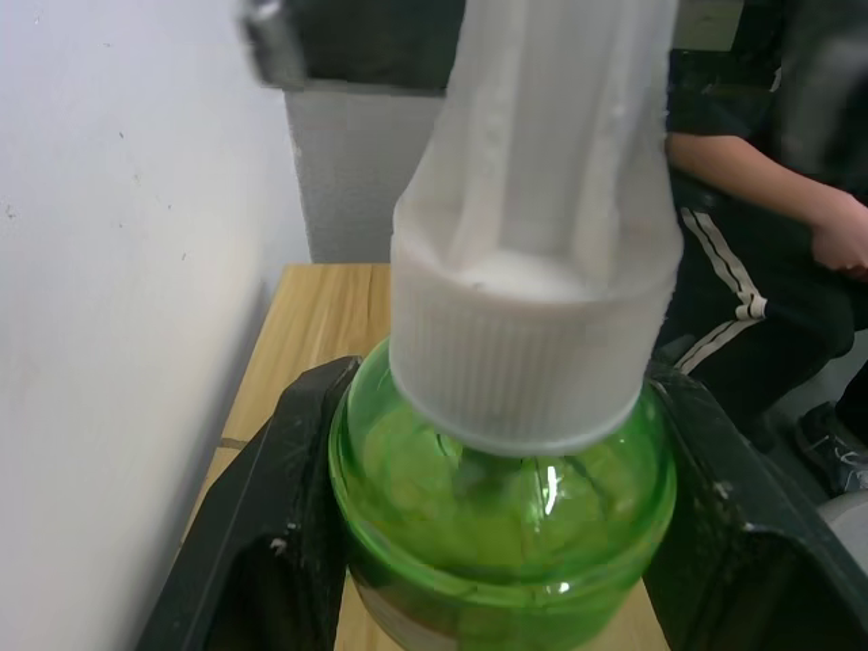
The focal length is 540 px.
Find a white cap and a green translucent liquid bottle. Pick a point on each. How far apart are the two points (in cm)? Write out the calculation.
White cap: at (537, 240), depth ≈ 5.4 cm
Green translucent liquid bottle: at (486, 552), depth ≈ 6.0 cm
Gap in the image plane ≈ 3.4 cm
Depth gap = 6.0 − 5.4 = 0.6 cm
Total distance = √(gap in the image plane² + depth gap²) = √(3.4² + 0.6²) = 3.5 cm
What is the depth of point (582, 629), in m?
0.063
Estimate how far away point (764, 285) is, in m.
0.823
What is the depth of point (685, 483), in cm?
6.4
